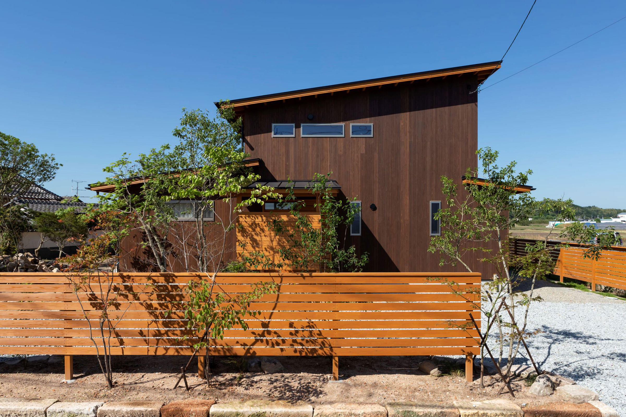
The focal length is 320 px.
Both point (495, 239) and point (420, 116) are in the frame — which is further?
point (420, 116)

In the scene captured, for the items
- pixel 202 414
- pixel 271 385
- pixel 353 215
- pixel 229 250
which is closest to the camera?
pixel 202 414

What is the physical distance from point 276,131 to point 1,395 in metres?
8.16

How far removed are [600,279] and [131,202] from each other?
13.2 m

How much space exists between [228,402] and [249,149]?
25.4 ft

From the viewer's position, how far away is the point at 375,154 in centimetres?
984

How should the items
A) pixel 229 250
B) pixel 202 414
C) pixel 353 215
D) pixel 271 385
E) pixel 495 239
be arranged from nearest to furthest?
pixel 202 414, pixel 271 385, pixel 495 239, pixel 353 215, pixel 229 250

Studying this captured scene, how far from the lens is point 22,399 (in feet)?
11.2

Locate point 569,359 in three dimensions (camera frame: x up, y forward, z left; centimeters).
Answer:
(-226, 474, -385)

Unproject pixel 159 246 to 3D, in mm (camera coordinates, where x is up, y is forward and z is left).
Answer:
(-821, 6789, 3299)

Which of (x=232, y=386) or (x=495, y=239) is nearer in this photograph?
(x=232, y=386)

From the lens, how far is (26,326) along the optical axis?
12.7 ft

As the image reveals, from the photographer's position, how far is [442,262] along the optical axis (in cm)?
549

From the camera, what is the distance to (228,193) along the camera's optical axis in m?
7.23

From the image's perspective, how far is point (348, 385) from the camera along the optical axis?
3.73 metres

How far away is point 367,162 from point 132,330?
772 cm

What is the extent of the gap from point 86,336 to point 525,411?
4.99 meters

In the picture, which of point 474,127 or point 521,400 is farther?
point 474,127

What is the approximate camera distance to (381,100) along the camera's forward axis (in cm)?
998

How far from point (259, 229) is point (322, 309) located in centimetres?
456

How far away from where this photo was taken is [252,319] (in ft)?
12.5

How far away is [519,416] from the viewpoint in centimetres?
319

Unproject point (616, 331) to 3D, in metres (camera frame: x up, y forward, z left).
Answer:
(-2.34, 6.01, -5.77)
